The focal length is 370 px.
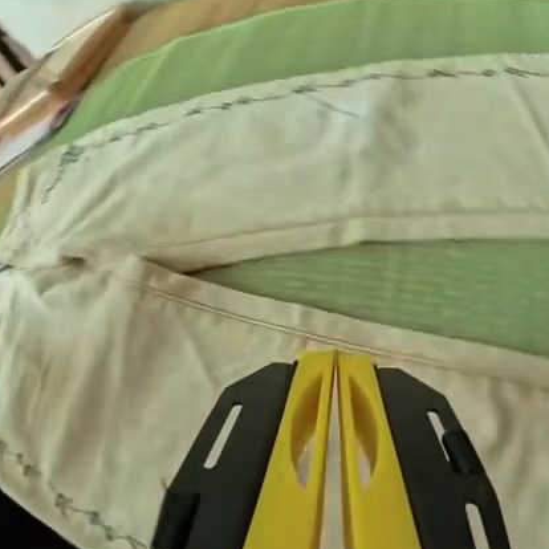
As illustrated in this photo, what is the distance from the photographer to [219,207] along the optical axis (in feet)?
1.015

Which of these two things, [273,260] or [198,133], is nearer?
[273,260]

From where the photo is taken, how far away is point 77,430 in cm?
27.3

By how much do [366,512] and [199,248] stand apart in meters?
0.255

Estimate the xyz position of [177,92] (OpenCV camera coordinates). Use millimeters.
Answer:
(-128, -237, 464)

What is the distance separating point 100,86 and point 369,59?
508mm

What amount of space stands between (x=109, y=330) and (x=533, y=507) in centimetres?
31.8

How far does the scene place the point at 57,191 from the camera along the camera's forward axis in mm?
478

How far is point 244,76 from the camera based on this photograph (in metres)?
0.410

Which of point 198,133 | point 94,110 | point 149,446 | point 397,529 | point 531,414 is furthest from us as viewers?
point 94,110

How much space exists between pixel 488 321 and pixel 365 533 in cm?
16.8

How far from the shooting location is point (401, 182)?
0.251 metres

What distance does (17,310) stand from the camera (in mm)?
397

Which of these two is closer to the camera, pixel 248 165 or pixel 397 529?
pixel 397 529

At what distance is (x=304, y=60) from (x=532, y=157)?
0.259 metres

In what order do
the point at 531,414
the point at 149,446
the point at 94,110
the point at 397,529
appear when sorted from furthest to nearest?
the point at 94,110 → the point at 149,446 → the point at 531,414 → the point at 397,529

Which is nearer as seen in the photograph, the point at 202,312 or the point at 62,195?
the point at 202,312

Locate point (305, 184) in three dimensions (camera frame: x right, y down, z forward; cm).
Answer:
(2.2, -6.8, 28.3)

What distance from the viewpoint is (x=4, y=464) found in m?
0.291

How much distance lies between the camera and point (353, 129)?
29.4cm

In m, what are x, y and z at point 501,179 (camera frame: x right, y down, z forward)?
(0.147, -0.071, 0.221)

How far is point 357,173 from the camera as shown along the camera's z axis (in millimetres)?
269

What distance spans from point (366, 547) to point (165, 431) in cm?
21.5
